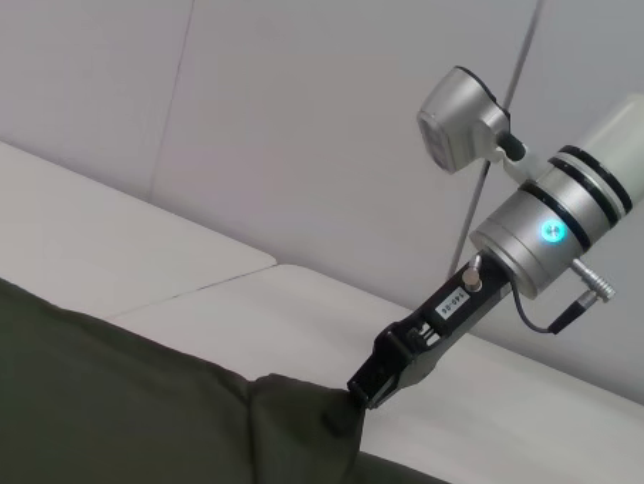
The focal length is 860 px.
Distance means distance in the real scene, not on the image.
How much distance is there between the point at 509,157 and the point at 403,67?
32.7 centimetres

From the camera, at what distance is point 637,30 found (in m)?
0.781

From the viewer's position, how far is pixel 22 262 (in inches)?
28.61

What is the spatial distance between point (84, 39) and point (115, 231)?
272 millimetres

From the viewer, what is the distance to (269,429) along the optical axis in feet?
1.795

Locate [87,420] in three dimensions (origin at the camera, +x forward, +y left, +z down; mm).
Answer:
(514, 139, 106)

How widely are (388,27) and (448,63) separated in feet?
0.234

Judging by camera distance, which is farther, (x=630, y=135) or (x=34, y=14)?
(x=34, y=14)

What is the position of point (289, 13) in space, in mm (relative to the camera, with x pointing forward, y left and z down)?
(905, 34, -240)

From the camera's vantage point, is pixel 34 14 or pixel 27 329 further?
pixel 34 14

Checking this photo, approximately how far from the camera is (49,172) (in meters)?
1.007

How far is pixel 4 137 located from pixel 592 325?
0.725 m

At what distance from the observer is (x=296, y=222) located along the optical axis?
94.4 cm

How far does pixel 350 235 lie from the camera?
3.026 ft

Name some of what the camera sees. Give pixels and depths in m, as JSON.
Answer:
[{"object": "cloth", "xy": [26, 413], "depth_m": 0.505}]

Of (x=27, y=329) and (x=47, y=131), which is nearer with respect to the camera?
(x=27, y=329)

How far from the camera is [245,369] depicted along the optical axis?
0.654m

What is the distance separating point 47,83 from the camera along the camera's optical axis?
1.037m
